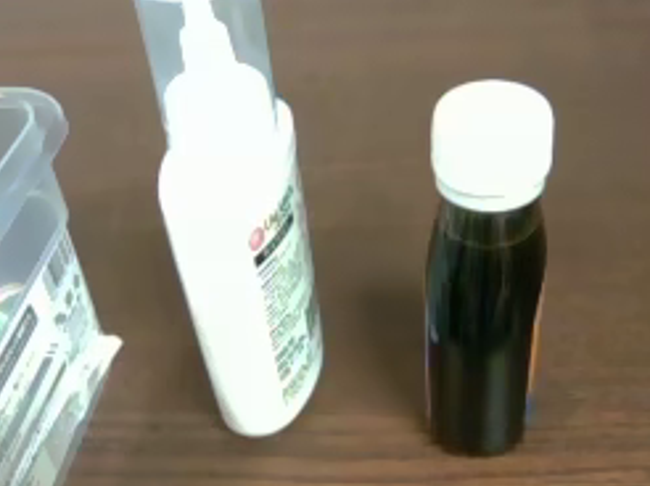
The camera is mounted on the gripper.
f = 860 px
Give me the range from the camera to the white cap. In cm, please. A rough figure will do.
Answer: Approximately 21 centimeters.
Let's figure out how wide the white cap is. In cm, please. A rough figure will do.
Answer: Approximately 3 centimeters.
Please tell me the depth of the white spray bottle as seen from the camera. In cm, please. A rough figure will do.
Answer: Approximately 22 centimeters.
